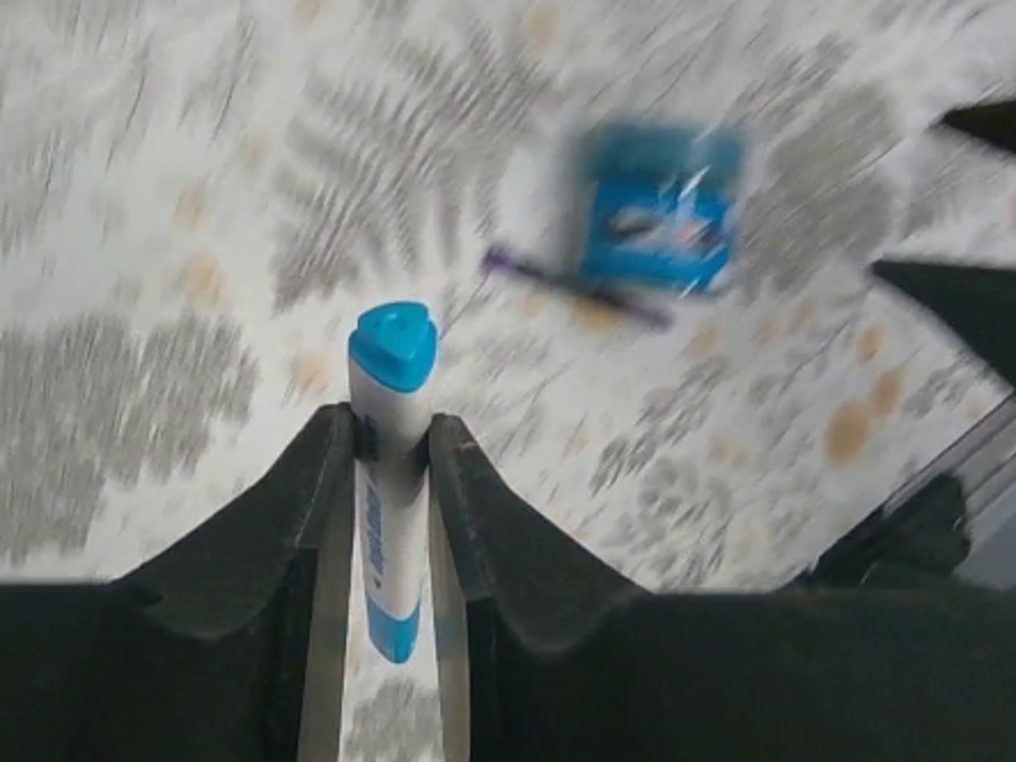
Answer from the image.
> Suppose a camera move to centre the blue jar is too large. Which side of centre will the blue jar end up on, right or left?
left
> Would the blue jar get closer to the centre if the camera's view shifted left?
no
